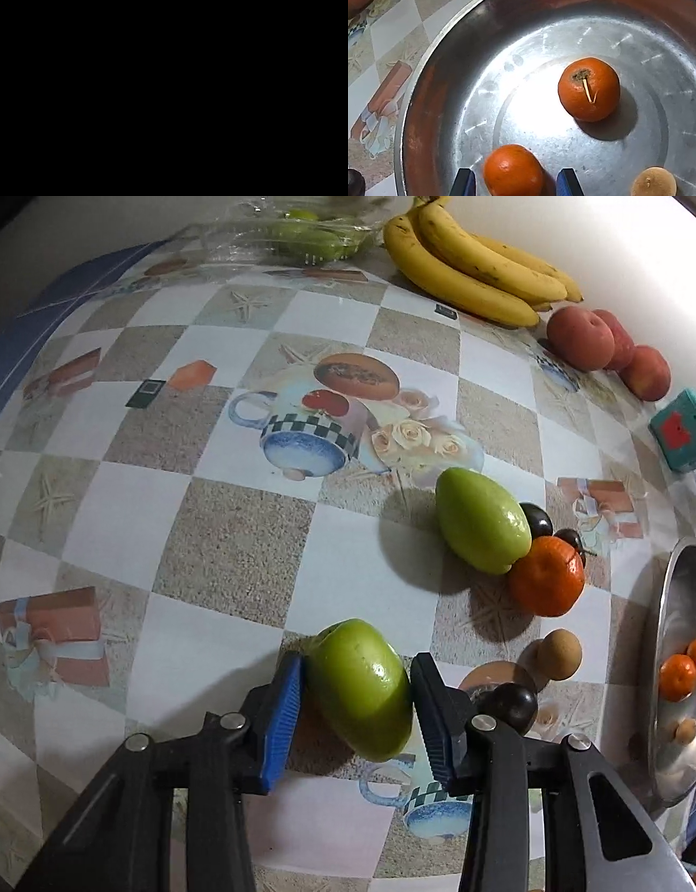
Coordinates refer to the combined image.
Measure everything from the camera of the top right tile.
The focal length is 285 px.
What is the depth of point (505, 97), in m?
0.202
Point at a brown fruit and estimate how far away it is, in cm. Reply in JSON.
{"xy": [653, 190], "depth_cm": 12.8}
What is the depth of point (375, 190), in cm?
21.9
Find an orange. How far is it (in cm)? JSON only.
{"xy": [512, 176], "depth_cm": 14.7}
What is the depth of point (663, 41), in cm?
16.9
